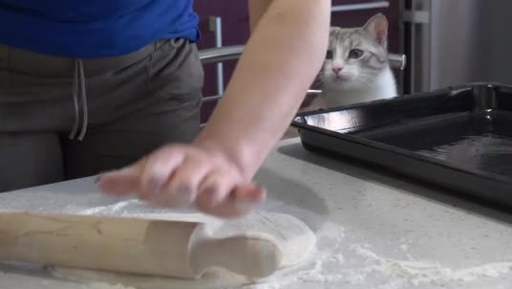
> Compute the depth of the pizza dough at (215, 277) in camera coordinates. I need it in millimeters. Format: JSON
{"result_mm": 906}
